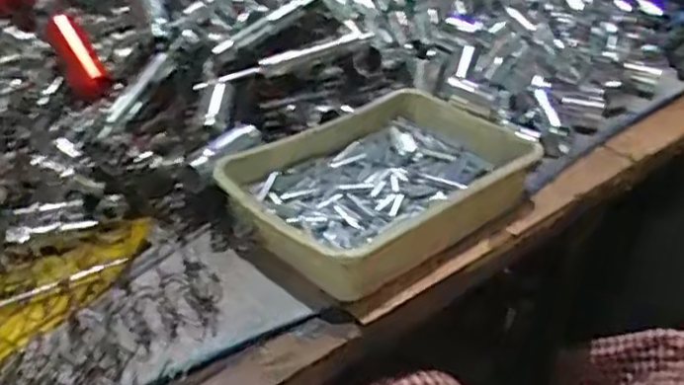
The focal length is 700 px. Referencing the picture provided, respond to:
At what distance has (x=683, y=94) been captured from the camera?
670 millimetres

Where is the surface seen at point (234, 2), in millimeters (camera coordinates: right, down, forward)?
(-92, -163, 595)

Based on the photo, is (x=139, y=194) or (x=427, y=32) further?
(x=427, y=32)

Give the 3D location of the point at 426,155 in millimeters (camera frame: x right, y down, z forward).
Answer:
(65, -29, 536)

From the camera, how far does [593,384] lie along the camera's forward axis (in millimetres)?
638

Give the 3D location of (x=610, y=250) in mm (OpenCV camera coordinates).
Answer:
(279, 60, 723)

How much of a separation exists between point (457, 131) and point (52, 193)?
299mm

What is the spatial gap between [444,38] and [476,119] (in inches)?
4.44

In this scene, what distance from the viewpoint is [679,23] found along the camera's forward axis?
73.8 cm

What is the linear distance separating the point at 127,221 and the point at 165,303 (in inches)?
3.46

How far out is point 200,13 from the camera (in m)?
0.57

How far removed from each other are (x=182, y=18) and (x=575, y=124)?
1.140 ft

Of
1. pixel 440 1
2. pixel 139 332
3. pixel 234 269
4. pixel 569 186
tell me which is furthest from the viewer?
pixel 440 1

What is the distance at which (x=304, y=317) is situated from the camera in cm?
39.7

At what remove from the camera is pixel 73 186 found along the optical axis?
46.1cm

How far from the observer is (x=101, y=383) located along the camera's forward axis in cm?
35.7

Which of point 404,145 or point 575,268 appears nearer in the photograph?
point 404,145

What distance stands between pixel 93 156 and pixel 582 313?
0.58 meters

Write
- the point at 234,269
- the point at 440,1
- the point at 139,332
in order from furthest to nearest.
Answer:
the point at 440,1, the point at 234,269, the point at 139,332

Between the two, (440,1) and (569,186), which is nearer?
(569,186)

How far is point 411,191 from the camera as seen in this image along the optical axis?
0.50 metres

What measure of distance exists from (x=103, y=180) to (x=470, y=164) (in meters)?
0.26

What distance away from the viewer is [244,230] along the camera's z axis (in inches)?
18.30
